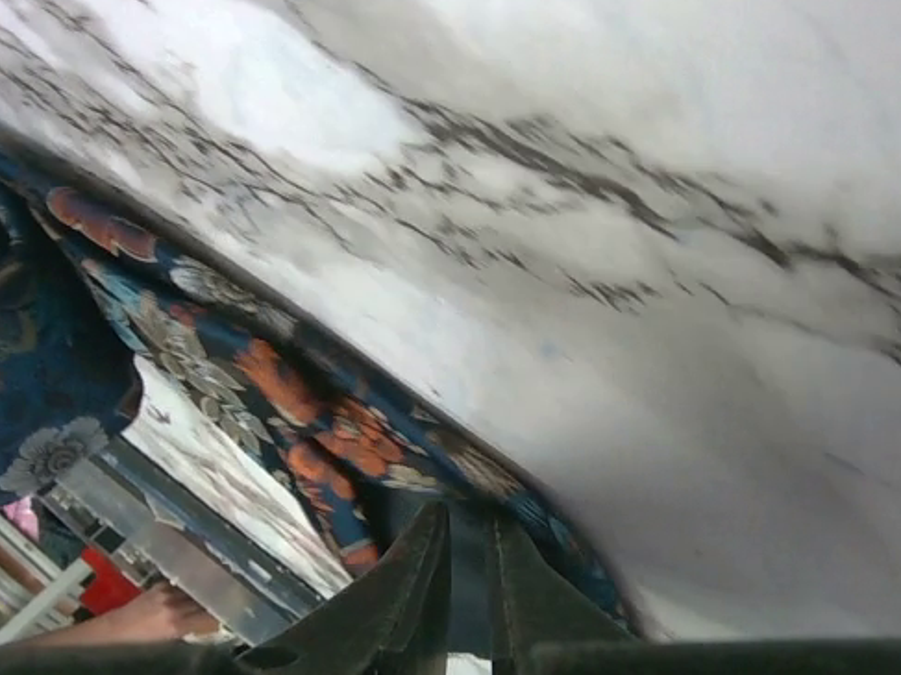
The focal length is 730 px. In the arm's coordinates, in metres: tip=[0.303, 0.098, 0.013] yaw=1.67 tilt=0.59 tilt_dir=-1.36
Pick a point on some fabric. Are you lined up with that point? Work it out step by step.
Fabric: pixel (21, 380)
Where the gripper would land: (483, 500)
Error right in the image ~ -0.104 m
Error up in the image ~ 0.005 m
Image right, in the arm's axes = (cos(yaw), sin(yaw)) = (cos(1.67), sin(1.67)) = (-0.099, 0.995)
Image up, in the arm's axes = (-sin(yaw), cos(yaw)) = (-0.995, -0.099)
Move = error right * image right + error up * image up = -0.104 * (-0.099, 0.995) + 0.005 * (-0.995, -0.099) = (0.005, -0.104) m
New position = tip + move = (0.303, 0.098) + (0.005, -0.104) = (0.308, -0.006) m
Length of the move = sqrt(0.005**2 + (-0.104)**2) = 0.104 m
Lined up (within 0.02 m)? 0.104 >= 0.02, so no
